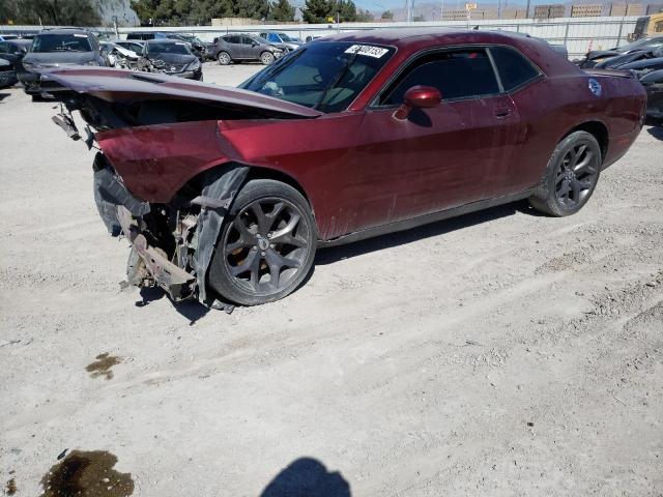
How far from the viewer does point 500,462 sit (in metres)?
2.34

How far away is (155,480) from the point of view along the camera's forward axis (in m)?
2.26

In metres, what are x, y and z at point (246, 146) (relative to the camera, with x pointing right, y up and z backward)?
(-0.51, 0.61, -3.18)

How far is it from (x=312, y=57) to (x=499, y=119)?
1.57m

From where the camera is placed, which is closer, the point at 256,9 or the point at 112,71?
the point at 112,71

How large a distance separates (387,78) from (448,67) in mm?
645

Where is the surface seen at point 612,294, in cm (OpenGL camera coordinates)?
(200, -33, -377)

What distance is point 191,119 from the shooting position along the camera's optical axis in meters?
3.18

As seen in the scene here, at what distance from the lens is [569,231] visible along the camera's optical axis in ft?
16.1

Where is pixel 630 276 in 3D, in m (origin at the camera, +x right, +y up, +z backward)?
(2.27, -0.22, -4.02)

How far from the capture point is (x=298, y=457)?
93.8 inches

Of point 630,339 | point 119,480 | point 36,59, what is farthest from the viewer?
point 36,59

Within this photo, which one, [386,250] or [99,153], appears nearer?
[99,153]

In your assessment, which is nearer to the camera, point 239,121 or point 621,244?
point 239,121

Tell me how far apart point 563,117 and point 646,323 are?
205 centimetres

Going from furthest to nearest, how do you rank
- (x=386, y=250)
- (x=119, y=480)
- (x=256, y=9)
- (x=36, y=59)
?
(x=256, y=9) → (x=36, y=59) → (x=386, y=250) → (x=119, y=480)

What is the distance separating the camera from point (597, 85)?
4910mm

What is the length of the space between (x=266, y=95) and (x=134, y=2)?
62.3 m

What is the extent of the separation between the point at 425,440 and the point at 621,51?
1578 cm

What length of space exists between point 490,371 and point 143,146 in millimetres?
2305

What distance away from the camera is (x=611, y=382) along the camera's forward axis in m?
2.85

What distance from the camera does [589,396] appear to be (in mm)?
2748

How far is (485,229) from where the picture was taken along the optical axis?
494cm
